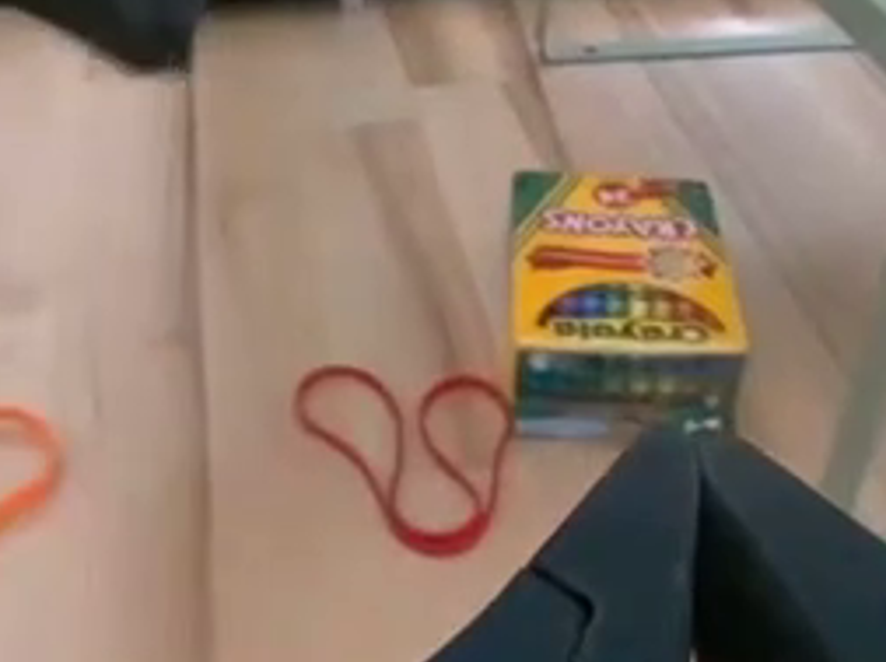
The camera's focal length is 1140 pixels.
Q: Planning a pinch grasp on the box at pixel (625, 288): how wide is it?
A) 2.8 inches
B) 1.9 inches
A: A
